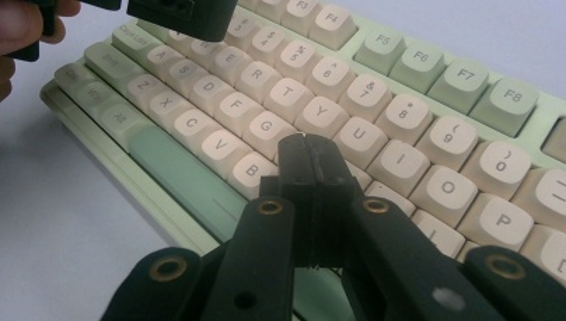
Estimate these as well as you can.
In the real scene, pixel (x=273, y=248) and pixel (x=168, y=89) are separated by 4.5 inches, point to point.
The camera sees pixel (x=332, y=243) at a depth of 3.1 inches.
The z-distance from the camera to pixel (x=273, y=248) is 2.3 inches.
